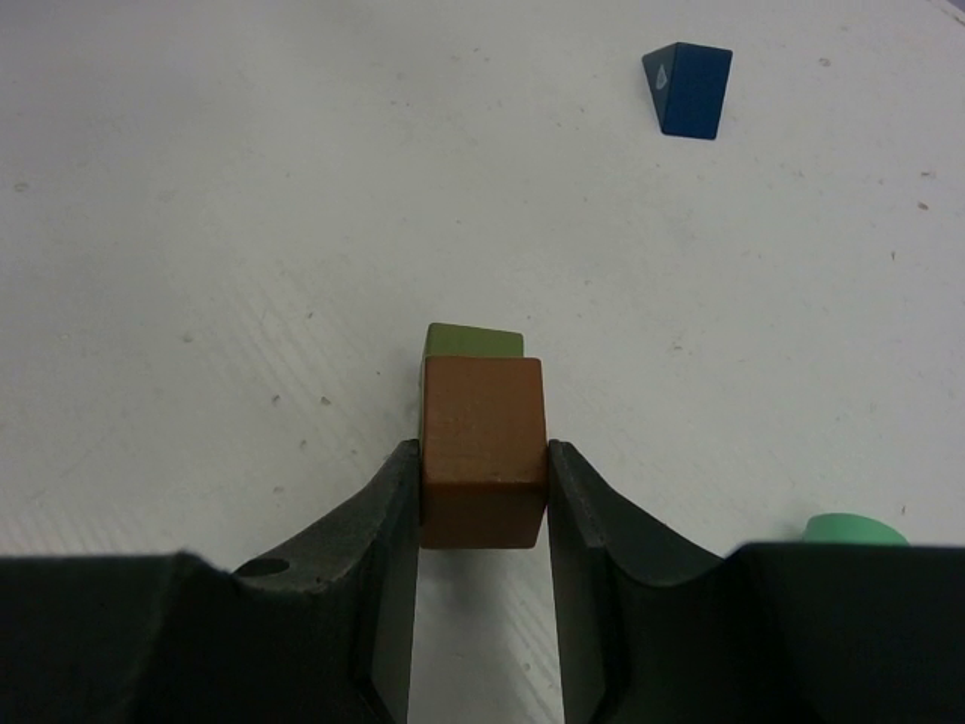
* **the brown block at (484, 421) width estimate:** 28 millimetres
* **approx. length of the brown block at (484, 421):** 46 millimetres
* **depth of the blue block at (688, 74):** 283 millimetres
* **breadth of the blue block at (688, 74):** 37 millimetres
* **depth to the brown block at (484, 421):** 139 millimetres
